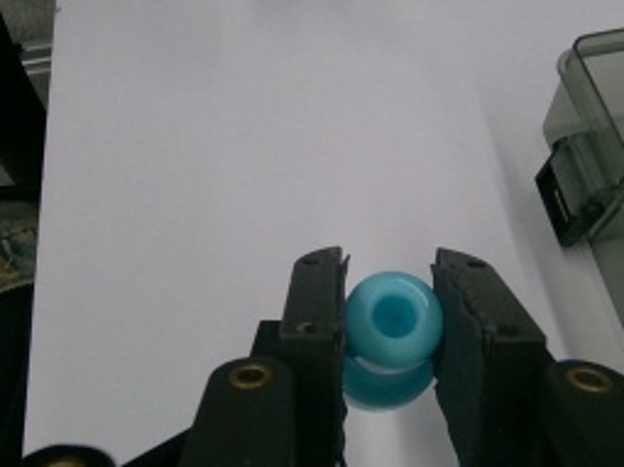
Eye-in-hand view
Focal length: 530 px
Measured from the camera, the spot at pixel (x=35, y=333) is 186 millimetres away.
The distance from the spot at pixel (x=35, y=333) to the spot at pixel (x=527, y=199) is 178 millimetres.
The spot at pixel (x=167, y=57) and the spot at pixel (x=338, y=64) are 75 millimetres apart.
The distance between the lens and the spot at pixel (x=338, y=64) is 223 millimetres.
